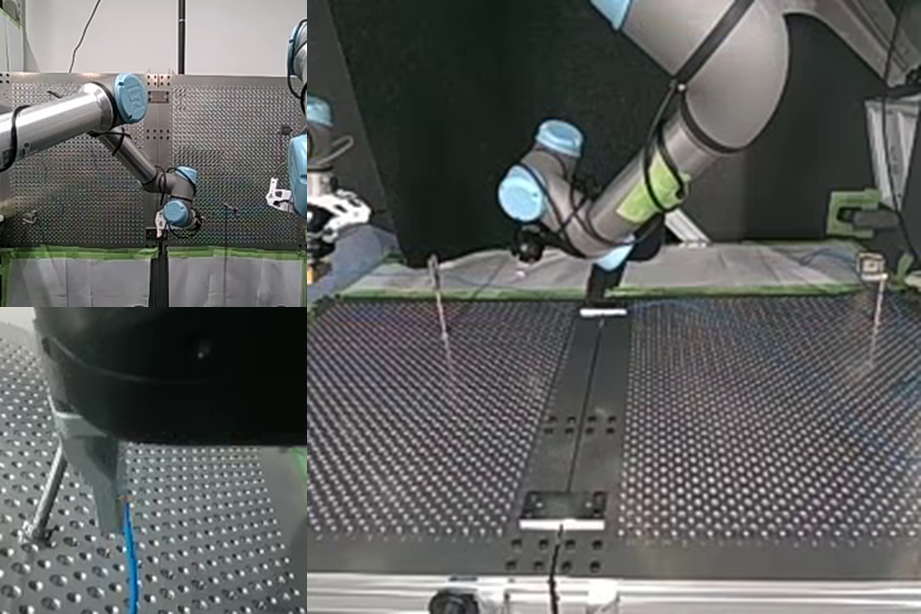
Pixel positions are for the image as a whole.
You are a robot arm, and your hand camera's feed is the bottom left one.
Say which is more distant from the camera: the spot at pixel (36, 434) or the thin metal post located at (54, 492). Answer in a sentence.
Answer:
The spot at pixel (36, 434), it's more distant.
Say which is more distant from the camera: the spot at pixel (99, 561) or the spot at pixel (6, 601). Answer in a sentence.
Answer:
The spot at pixel (99, 561), it's more distant.
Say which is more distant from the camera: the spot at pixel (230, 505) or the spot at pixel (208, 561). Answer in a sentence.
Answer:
The spot at pixel (230, 505), it's more distant.
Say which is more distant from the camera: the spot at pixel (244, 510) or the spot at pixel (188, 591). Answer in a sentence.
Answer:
The spot at pixel (244, 510), it's more distant.
